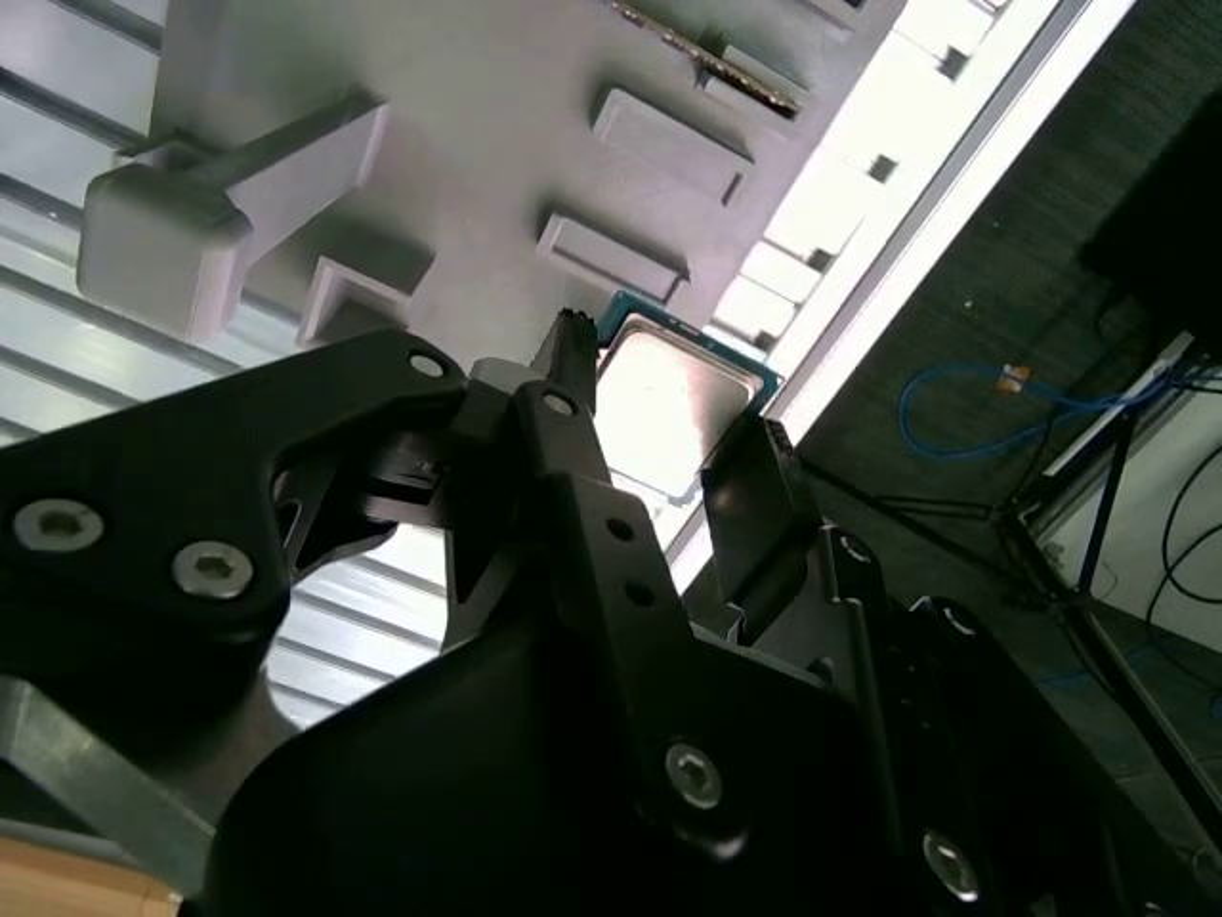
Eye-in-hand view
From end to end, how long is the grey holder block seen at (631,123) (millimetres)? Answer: 56 millimetres
